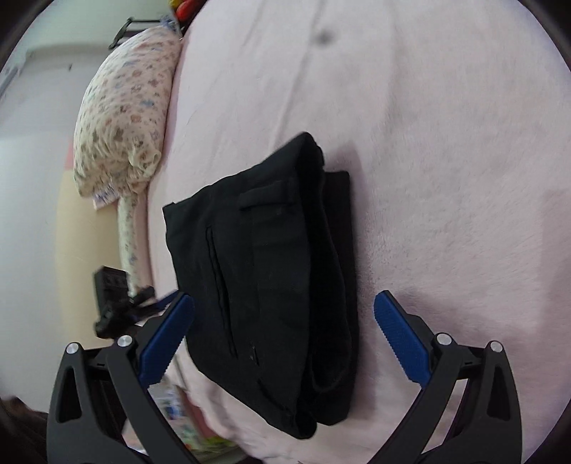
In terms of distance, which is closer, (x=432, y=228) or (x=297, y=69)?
(x=432, y=228)

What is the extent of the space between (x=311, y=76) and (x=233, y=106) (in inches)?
5.42

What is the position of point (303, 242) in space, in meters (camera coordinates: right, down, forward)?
(0.010, 0.005, 0.115)

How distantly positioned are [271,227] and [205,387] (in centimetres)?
46.3

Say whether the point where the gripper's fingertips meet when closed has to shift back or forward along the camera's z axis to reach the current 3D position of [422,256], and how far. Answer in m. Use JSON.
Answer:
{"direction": "back", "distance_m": 0.031}

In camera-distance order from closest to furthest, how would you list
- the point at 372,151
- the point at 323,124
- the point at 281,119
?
the point at 372,151
the point at 323,124
the point at 281,119

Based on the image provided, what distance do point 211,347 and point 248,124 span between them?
0.257m

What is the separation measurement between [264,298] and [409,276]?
0.087m

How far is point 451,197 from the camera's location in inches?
3.33

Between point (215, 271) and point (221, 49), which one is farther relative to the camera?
point (221, 49)

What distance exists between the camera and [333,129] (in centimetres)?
13.7

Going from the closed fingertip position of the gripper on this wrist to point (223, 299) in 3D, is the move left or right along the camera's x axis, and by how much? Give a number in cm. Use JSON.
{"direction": "left", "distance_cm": 5.6}

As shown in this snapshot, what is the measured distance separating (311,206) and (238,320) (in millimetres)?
115

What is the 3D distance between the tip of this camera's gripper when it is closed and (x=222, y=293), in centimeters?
8.2

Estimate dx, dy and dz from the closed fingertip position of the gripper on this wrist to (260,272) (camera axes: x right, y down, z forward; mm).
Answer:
(-16, -12, 6)

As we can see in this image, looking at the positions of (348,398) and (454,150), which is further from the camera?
(348,398)

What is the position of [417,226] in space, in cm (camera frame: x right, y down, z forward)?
(7.0, -0.3, 10.0)

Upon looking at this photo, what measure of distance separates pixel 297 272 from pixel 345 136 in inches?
3.65

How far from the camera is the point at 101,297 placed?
26.1 centimetres

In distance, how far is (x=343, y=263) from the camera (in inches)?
5.19

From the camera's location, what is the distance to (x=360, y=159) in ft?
0.408

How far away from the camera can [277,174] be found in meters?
0.123

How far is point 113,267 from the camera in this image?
0.931m

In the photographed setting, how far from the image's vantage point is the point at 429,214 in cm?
9.5

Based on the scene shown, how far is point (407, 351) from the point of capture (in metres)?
0.068

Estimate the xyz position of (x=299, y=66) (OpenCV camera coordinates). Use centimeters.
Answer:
(1.4, -15.0, 15.7)

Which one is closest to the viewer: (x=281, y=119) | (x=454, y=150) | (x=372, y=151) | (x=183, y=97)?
(x=454, y=150)
